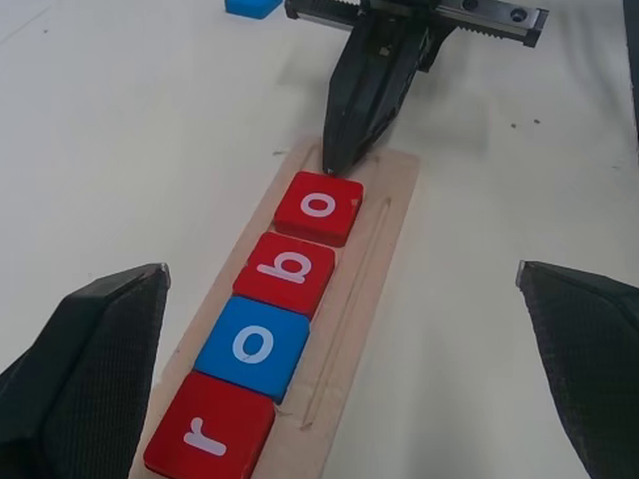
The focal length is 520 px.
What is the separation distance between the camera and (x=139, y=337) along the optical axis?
88 mm

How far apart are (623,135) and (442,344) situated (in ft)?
0.51

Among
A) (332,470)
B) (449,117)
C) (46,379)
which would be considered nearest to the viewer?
(46,379)

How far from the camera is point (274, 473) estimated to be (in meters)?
0.15

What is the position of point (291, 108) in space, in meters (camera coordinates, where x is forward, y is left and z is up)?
(0.273, 0.015, 0.070)

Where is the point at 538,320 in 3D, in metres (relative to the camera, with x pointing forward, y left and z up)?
(0.100, -0.042, -0.016)

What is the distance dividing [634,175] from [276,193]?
16.1 cm

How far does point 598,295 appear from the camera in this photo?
0.08m

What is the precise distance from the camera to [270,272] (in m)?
0.19

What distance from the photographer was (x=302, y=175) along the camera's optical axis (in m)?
0.23

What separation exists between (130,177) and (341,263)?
0.11 m

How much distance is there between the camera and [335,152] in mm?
222

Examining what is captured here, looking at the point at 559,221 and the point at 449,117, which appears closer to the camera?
the point at 559,221

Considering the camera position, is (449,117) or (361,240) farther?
(449,117)

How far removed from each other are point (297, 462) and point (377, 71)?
0.510ft

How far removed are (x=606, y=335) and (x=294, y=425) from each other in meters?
0.10

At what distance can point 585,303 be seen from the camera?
84 millimetres

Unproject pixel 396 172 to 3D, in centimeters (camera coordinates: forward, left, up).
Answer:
(23.2, -3.4, 3.0)

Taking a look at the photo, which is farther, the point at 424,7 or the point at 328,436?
the point at 424,7

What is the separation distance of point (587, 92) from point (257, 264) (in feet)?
0.67

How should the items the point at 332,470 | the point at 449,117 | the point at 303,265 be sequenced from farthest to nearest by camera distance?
the point at 449,117 > the point at 303,265 > the point at 332,470

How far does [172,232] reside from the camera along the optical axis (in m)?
0.22

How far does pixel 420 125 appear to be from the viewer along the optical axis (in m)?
0.26
